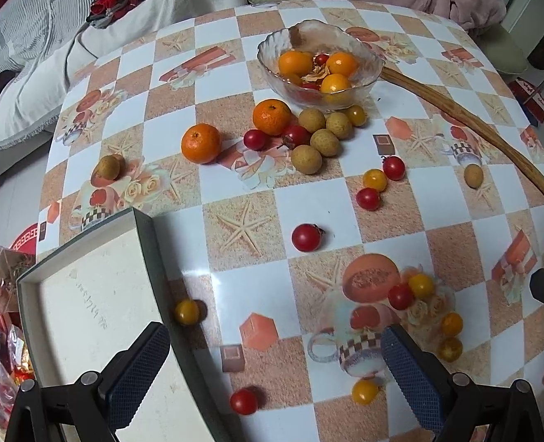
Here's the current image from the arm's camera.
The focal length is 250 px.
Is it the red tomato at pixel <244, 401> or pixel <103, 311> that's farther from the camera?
pixel <103, 311>
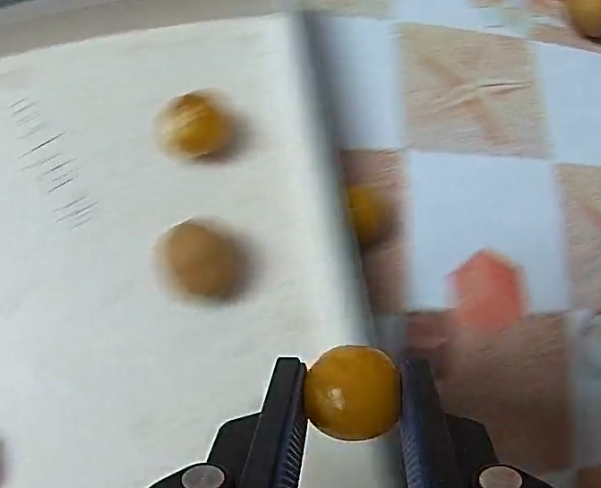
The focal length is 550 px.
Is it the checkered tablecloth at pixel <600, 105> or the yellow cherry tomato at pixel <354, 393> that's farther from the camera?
the checkered tablecloth
